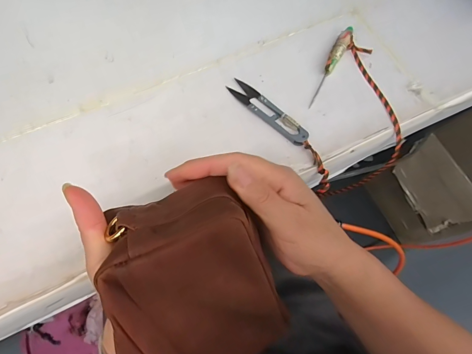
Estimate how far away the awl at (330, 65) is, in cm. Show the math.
Endpoints: (353, 36), (309, 105)
Physical span: about 9.0 cm
Span in the image = sqrt((353 - 309)^2 + (105 - 36)^2) = 82 px
Focal length: about 320 px
Distance from the camera = focal length * physical span / span in the image = 320 * 9.0 / 82 = 35.1 cm
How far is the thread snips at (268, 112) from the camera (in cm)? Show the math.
Endpoints: (229, 87), (303, 145)
Physical span: about 9.9 cm
Span in the image = sqrt((303 - 229)^2 + (145 - 87)^2) = 94 px
Distance from the camera = focal length * physical span / span in the image = 320 * 9.9 / 94 = 33.7 cm
